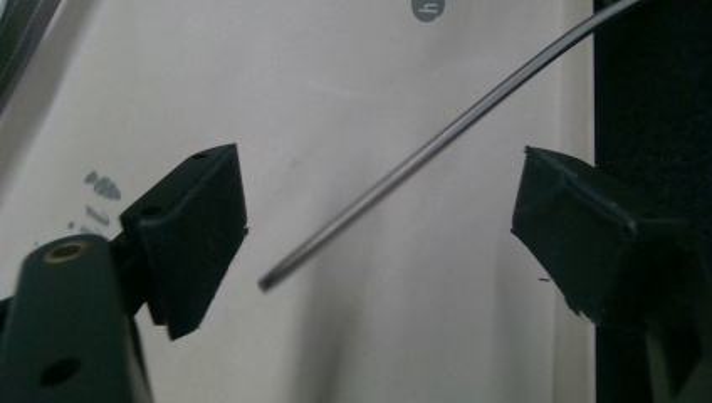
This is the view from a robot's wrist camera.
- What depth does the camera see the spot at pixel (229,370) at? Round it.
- ~0.15 m
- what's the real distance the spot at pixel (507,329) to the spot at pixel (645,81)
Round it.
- ~0.16 m
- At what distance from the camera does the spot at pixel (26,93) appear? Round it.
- ~0.18 m
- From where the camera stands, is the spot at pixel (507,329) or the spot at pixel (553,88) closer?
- The spot at pixel (507,329)
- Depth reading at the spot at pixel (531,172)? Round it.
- ~0.10 m
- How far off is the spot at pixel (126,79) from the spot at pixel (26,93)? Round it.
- ~0.04 m
